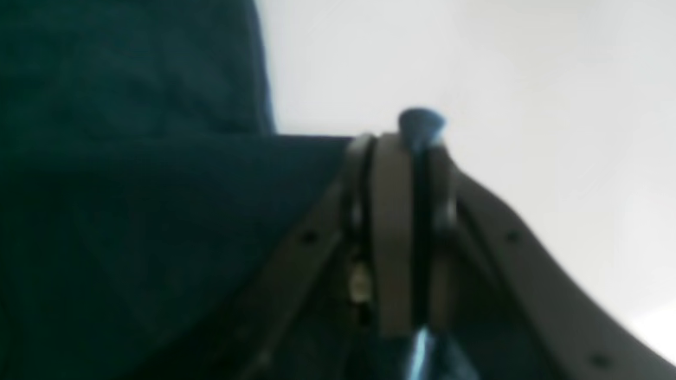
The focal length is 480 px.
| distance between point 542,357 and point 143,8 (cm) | 15 |
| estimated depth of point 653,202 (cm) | 11 |
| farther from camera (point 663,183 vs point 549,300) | point 663,183 |
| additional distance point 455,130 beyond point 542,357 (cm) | 7 |
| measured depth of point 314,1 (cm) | 15 |
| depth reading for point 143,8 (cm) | 15 |
